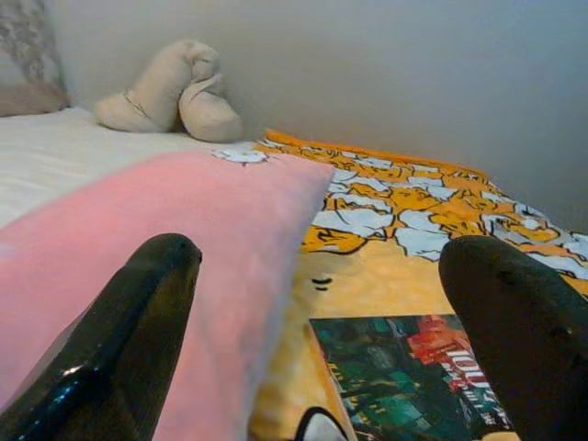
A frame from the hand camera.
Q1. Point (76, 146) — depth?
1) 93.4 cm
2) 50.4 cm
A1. 1

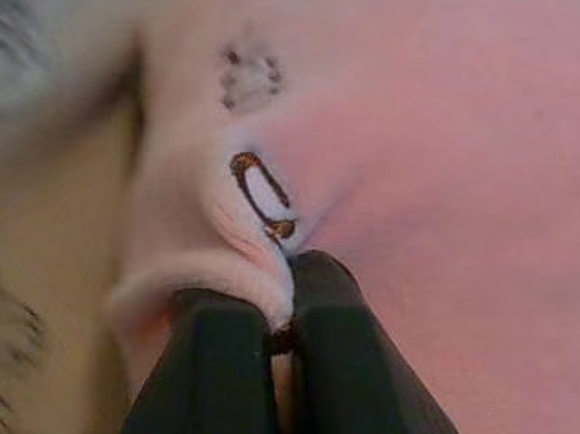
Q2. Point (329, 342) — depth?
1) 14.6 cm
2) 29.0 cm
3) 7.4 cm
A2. 3

